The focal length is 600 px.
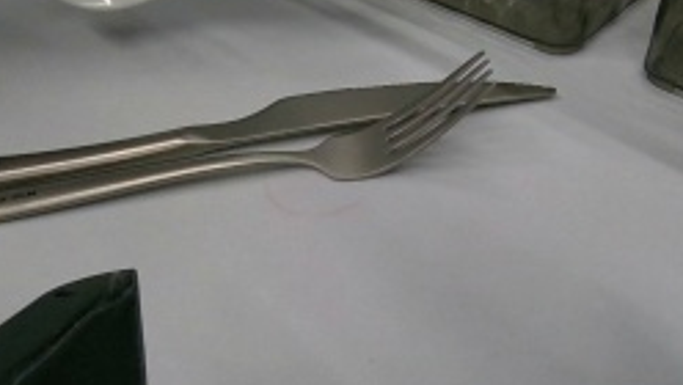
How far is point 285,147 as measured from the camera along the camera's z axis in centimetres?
20.7

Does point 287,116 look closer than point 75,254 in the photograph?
No

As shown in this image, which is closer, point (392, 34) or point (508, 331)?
point (508, 331)

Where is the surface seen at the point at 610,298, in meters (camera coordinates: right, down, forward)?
(0.069, 0.027, 0.148)

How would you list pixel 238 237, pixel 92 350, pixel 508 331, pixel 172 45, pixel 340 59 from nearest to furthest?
pixel 92 350
pixel 508 331
pixel 238 237
pixel 340 59
pixel 172 45

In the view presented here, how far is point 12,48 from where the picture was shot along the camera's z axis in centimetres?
28.5

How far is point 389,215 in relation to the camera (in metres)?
0.18

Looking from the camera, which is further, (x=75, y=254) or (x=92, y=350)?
(x=75, y=254)

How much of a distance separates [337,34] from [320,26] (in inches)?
0.42

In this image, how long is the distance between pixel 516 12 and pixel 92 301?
192 mm

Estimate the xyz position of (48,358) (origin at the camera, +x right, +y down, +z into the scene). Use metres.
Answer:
(-0.031, 0.018, 0.064)

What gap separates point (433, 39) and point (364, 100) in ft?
0.15

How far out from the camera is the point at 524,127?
196mm

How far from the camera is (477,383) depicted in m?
0.14

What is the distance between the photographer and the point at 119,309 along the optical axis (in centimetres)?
7.9

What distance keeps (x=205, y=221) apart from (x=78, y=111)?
89mm

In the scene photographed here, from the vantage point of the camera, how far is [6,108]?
0.25m

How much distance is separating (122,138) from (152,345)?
0.09 meters

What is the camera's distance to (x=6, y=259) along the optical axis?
0.19m

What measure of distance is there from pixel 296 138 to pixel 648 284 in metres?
0.12

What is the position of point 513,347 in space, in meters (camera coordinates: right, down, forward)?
(0.042, 0.038, 0.143)

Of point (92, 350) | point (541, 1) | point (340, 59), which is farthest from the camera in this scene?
point (340, 59)

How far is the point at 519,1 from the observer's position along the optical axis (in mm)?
218
